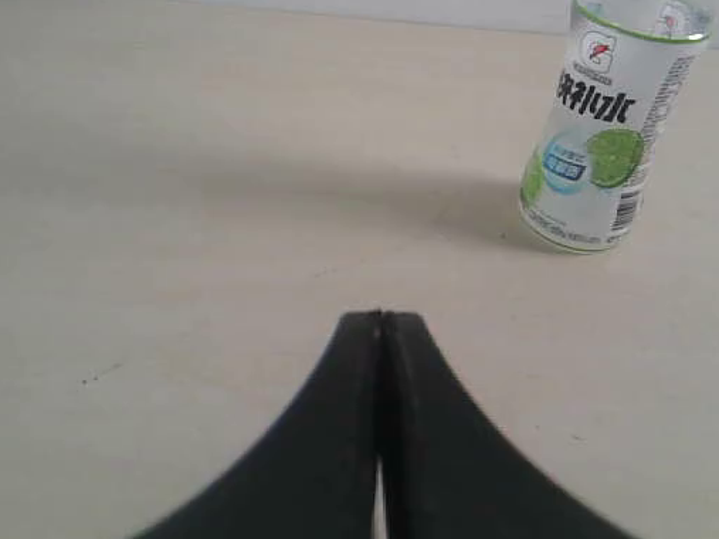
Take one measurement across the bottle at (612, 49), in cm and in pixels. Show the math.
Physical size ≈ 5.8 cm
Edges: (570, 37), (690, 71)
Size in the image = √((690 − 570)² + (71 − 37)²) = 125 px
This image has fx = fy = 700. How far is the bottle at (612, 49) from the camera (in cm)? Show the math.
Distance = focal length × physical size ÷ size in the image = 700 × 5.8 ÷ 125 = 32.5 cm
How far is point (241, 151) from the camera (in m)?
0.461
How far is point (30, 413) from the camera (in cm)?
29.1
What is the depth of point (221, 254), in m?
0.378
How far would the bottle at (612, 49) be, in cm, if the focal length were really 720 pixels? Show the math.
Distance = focal length × physical size ÷ size in the image = 720 × 5.8 ÷ 125 = 33.4 cm
